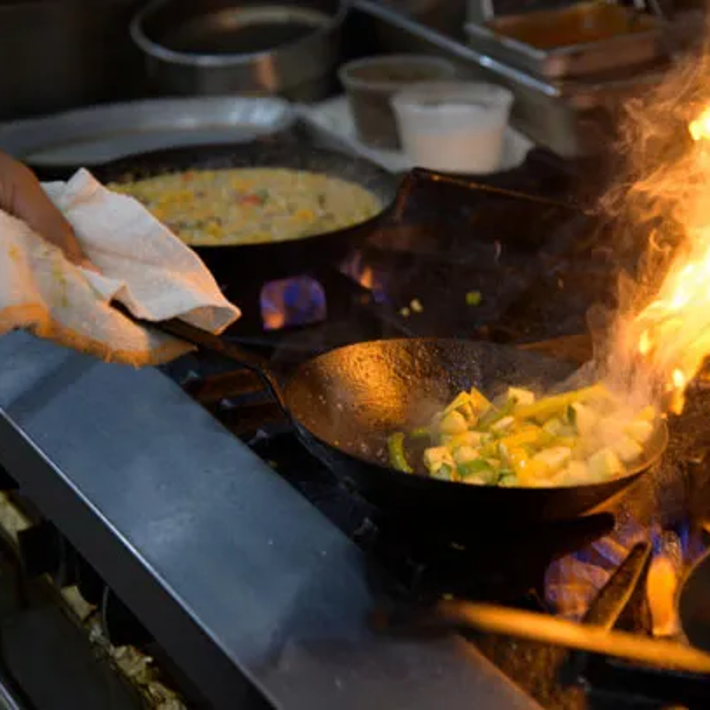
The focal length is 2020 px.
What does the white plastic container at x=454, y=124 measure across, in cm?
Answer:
I'd put it at 10.4 cm.
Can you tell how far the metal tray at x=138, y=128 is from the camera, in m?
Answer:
About 2.073 m from the camera.
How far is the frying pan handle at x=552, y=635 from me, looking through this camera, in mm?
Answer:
Close to 1078 mm.
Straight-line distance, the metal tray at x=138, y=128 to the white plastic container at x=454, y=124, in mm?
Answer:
361 mm
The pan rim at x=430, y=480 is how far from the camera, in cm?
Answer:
Somewhere near 116.6 cm.
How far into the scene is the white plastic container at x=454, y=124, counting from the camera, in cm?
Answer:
Depth: 191.5 cm.
